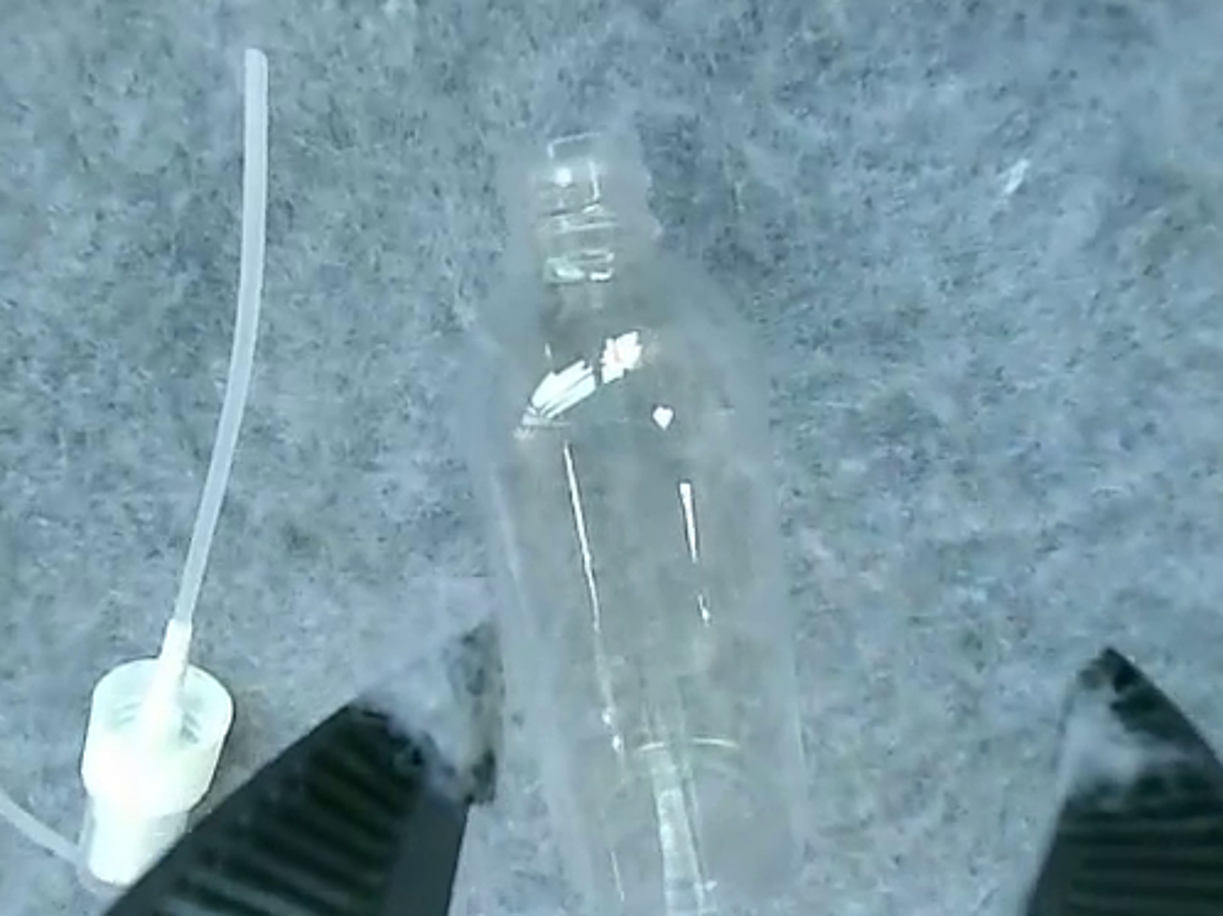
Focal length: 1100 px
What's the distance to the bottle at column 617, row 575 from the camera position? ~18.5 centimetres
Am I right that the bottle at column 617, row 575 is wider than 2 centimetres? yes
